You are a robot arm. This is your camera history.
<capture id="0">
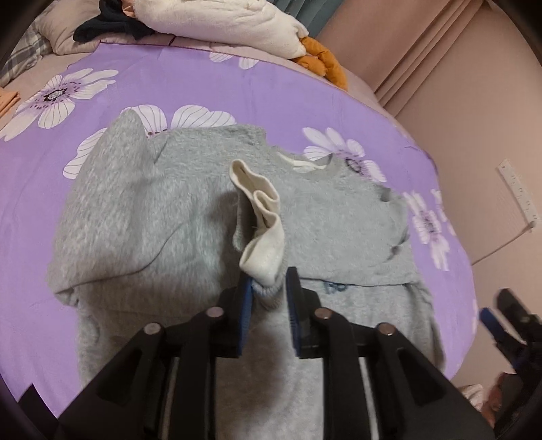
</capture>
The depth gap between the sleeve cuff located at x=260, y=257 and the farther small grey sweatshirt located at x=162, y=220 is 39 mm.
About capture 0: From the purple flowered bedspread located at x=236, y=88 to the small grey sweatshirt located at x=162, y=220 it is 348 mm.
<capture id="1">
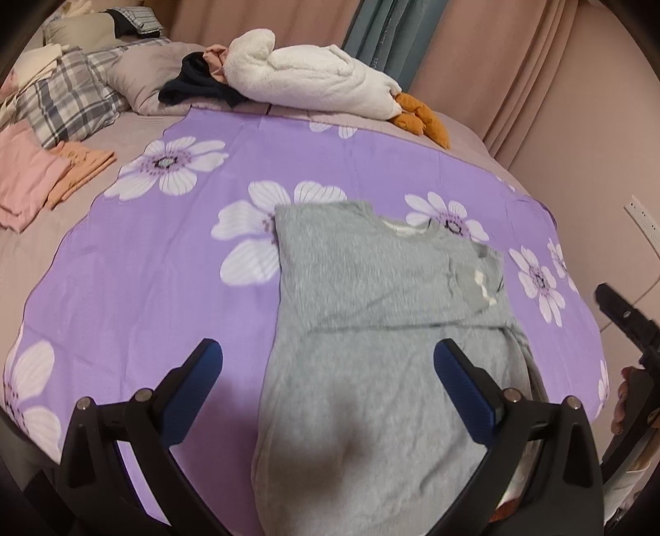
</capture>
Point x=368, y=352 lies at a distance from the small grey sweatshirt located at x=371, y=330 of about 28 mm.
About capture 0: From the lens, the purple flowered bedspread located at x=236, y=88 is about 355 mm away.
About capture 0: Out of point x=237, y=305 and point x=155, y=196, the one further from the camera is point x=155, y=196.
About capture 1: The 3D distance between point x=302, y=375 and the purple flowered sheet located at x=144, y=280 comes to 197 mm.
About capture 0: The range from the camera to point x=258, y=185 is 102 mm.
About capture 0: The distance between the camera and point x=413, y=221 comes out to 389 mm.
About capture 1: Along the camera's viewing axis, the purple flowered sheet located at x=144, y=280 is 223 mm out.
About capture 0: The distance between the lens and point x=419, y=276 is 245 mm.
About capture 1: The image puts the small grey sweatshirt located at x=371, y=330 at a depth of 266 mm.
